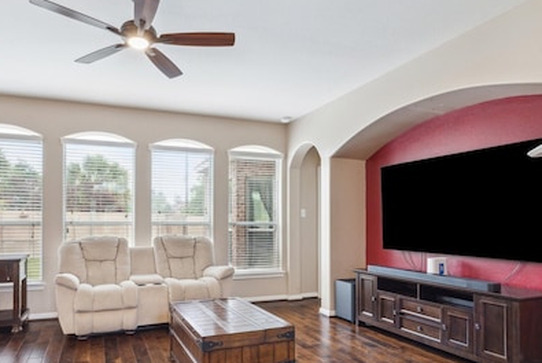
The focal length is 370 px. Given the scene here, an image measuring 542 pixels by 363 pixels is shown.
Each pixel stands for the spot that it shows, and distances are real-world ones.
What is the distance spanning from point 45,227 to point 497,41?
16.0ft

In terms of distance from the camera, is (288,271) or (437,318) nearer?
(437,318)

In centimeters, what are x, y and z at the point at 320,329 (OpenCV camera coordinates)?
(54, 169, 416)

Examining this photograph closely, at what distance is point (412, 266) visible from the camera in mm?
4470

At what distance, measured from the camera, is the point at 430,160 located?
418cm

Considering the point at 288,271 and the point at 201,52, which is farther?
the point at 288,271

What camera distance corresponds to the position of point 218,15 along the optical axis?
9.24 ft

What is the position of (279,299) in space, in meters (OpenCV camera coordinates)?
(0.10, 1.81, 5.56)

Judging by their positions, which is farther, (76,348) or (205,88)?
(205,88)

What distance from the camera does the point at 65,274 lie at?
144 inches

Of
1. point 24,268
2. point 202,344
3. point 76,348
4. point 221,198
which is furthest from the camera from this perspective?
point 221,198

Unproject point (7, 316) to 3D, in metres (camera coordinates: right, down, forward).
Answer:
(-2.94, 1.51, 3.64)

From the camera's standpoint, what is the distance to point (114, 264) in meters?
4.20

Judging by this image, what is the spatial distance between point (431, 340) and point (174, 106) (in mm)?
3948

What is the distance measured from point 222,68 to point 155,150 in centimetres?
182

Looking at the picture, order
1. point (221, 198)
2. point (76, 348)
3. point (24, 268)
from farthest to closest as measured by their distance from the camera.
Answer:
point (221, 198) → point (24, 268) → point (76, 348)

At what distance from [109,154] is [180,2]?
2.74 metres

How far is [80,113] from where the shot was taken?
15.0 feet

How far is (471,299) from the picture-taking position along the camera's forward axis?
3493 mm

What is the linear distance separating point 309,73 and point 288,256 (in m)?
2.81

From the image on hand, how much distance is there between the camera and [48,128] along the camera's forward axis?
4.35 metres

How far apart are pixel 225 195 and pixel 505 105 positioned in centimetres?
336

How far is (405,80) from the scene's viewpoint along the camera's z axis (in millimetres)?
3802
